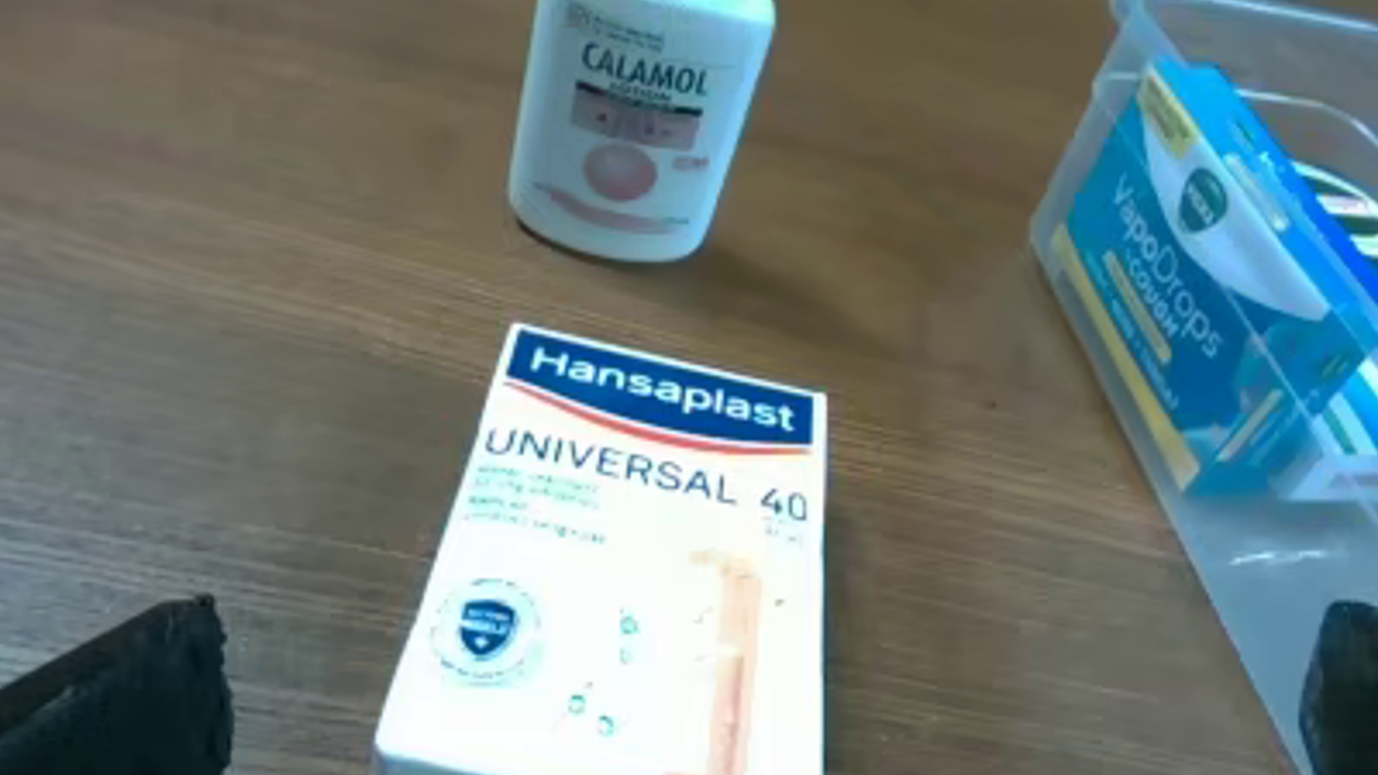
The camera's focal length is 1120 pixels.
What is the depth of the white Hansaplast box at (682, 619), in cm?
22.4
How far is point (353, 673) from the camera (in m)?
0.24
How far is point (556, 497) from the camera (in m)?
0.23
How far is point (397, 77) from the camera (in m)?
0.39
